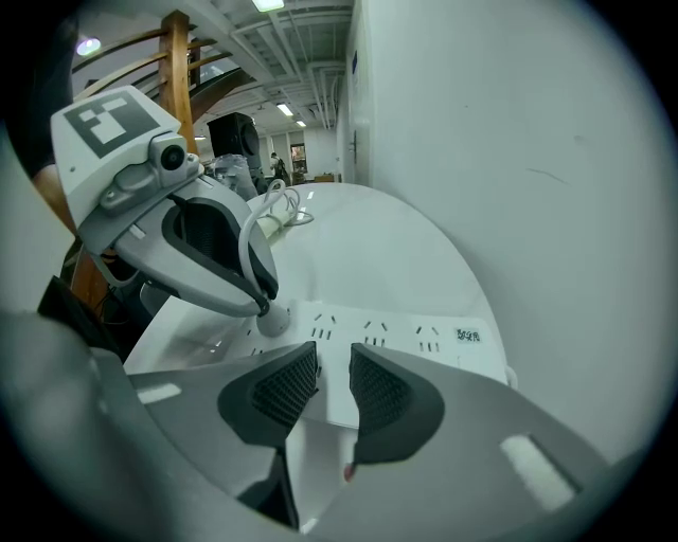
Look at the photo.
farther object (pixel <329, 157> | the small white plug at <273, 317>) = pixel <329, 157>
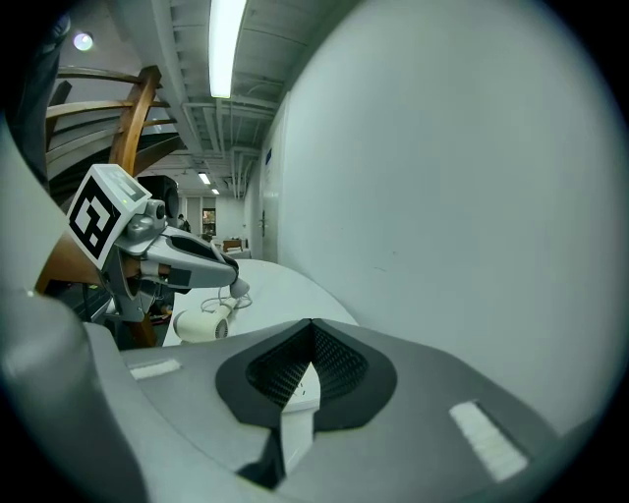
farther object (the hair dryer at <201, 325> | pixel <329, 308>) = pixel <329, 308>
